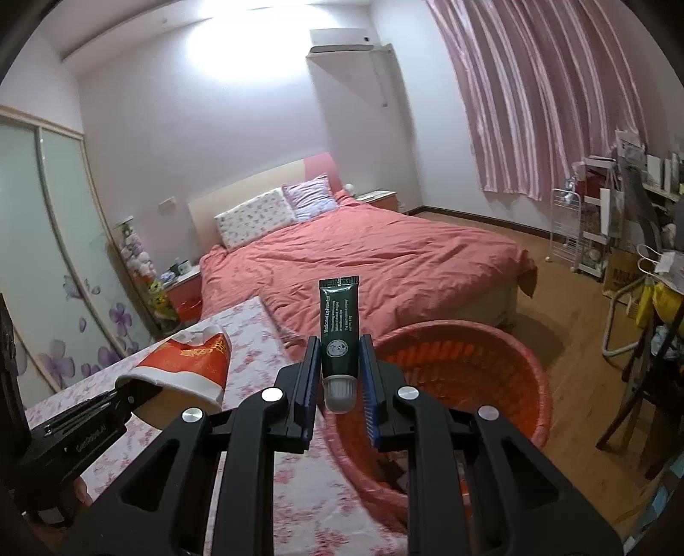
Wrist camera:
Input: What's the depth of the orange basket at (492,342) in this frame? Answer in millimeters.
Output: Somewhere near 300 millimeters.
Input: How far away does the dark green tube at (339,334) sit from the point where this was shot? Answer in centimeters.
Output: Somewhere near 11.6 centimeters.
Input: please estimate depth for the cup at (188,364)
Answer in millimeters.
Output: Its depth is about 126 millimeters.
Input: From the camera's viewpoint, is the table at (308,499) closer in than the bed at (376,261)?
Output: yep
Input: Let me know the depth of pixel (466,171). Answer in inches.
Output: The depth is 91.6 inches.
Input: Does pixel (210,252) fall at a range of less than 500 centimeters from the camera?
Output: yep
